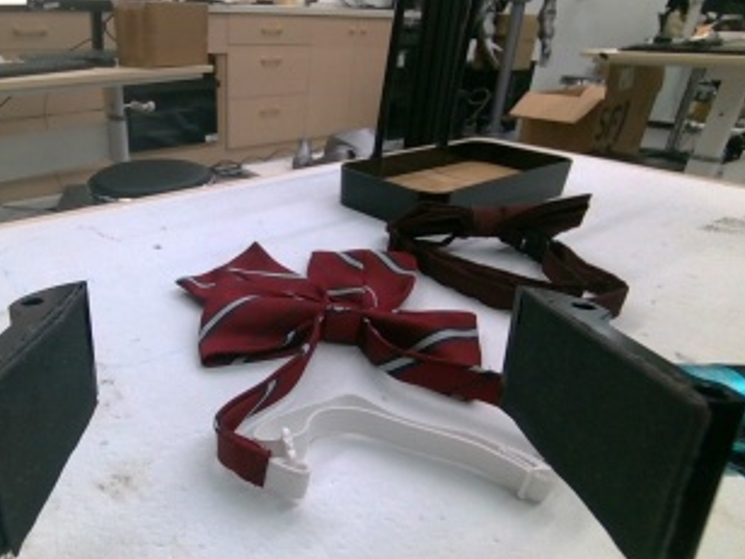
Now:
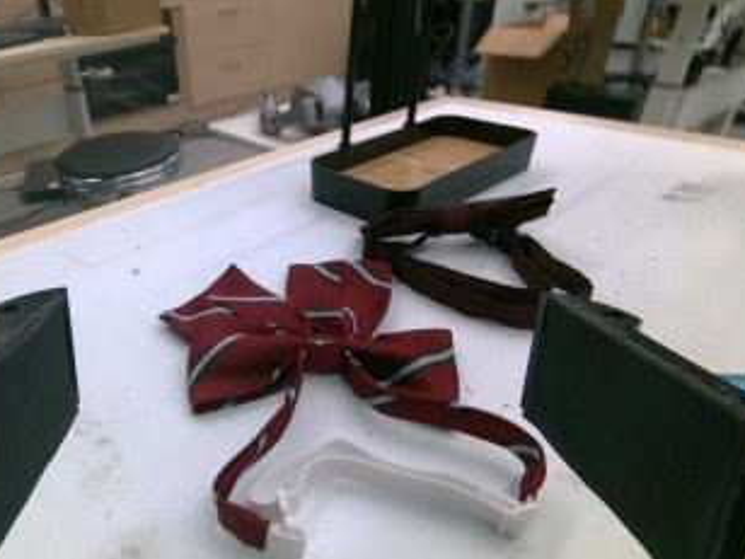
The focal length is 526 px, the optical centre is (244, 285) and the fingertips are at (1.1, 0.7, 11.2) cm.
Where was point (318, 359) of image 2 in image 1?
[336, 325]
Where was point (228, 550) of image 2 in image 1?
[225, 486]
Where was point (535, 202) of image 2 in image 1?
[569, 207]
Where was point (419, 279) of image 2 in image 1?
[445, 270]
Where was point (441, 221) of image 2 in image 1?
[470, 220]
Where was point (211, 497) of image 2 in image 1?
[212, 433]
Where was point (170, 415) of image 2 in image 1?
[177, 365]
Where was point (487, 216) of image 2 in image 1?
[518, 220]
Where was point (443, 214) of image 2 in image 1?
[473, 213]
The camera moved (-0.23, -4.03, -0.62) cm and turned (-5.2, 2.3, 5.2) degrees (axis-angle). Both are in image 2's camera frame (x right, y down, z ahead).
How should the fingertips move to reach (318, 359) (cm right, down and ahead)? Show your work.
Same point in image 1: (336, 325)
Lens distortion: small
Corrected for the turn = (336, 325) rotated by (5.2, -2.3, -5.2) degrees = (315, 270)
Parallax in y = 270 − 359 = -89 px
Pixels from centre = 270 − 285 = -15 px
Depth = (focal length × move down − pixels from centre × move ahead) / parallax = (526 × (-4.03) − (-15) × (-0.62)) / (-89) = (-2119.78 − 9.3) / (-89) = -2129.08 / (-89) = 23.9 cm
Right of the camera = (x − centre x) × depth / focal length = (318 − 244) × 23.9 / 526 = 3.4 cm
Down from the camera = (y − centre y) × depth / focal length = (359 − 285) × 23.9 / 526 = 3.4 cm
From the fingertips = (right, down, depth) − fingertips = (3.4, 3.4, 23.9) − (1.1, 0.7, 11.2) = (2.3, 2.7, 12.7) cm
Would closing now pinch that exact spot? no
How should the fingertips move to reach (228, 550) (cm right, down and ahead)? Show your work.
Same point in image 1: (225, 486)
Lens distortion: small
Corrected for the turn = (225, 486) rotated by (5.2, -2.3, -5.2) degrees = (220, 435)
Parallax in y = 435 − 550 = -115 px
Pixels from centre = 435 − 285 = 150 px
Depth = (focal length × move down − pixels from centre × move ahead) / parallax = (526 × (-4.03) − 150 × (-0.62)) / (-115) = (-2119.78 − (-93)) / (-115) = -2026.78 / (-115) = 17.6 cm
Right of the camera = (x − centre x) × depth / focal length = (228 − 244) × 17.6 / 526 = -0.5 cm
Down from the camera = (y − centre y) × depth / focal length = (550 − 285) × 17.6 / 526 = 8.9 cm
From the fingertips = (right, down, depth) − fingertips = (-0.5, 8.9, 17.6) − (1.1, 0.7, 11.2) = (-1.6, 8.2, 6.4) cm
Would closing now pinch that exact spot? no
